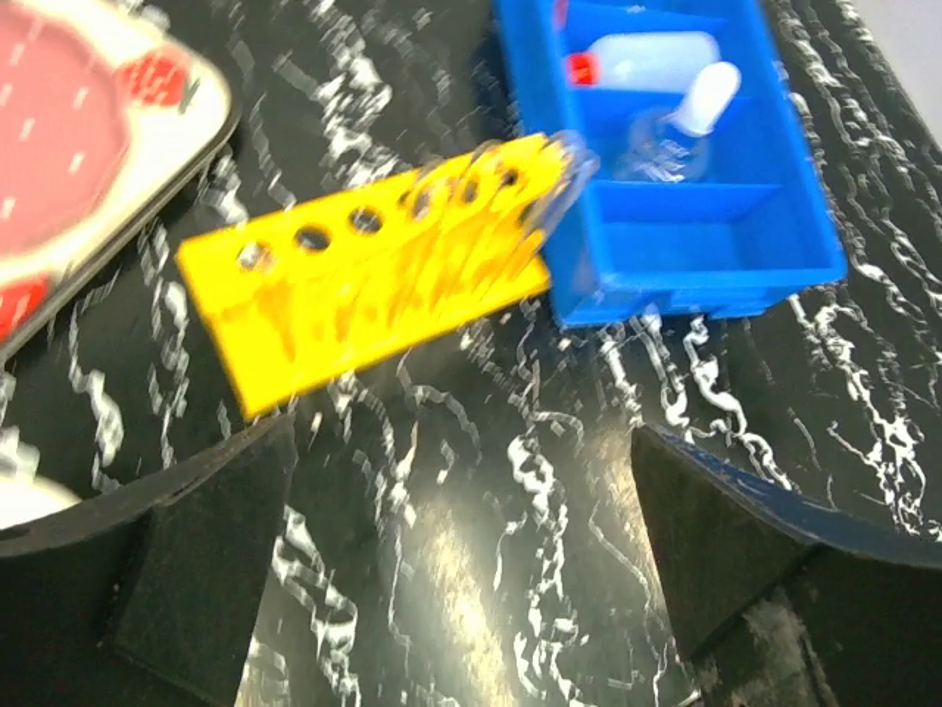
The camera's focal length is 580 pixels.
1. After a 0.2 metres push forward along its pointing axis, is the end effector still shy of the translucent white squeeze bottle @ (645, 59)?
Yes
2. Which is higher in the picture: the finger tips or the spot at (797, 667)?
The finger tips
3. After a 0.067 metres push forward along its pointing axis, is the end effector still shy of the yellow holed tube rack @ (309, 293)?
Yes
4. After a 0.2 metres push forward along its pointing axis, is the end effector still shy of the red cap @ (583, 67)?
Yes
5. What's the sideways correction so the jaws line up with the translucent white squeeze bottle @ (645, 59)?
0.139 metres right
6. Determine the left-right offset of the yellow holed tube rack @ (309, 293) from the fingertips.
0.090 metres left
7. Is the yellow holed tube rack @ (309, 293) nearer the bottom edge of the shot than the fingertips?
No
